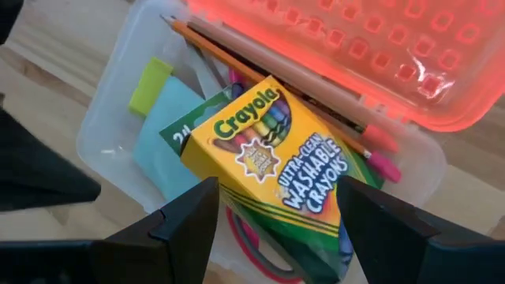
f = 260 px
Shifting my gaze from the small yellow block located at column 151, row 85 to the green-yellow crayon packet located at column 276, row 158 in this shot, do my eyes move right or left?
right
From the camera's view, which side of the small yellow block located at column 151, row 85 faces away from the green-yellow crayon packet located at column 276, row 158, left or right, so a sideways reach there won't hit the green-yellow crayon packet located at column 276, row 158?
left
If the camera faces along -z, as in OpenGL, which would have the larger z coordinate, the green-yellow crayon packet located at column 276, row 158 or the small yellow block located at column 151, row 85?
the green-yellow crayon packet
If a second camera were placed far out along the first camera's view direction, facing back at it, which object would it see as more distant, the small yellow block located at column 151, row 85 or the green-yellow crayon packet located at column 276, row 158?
the green-yellow crayon packet
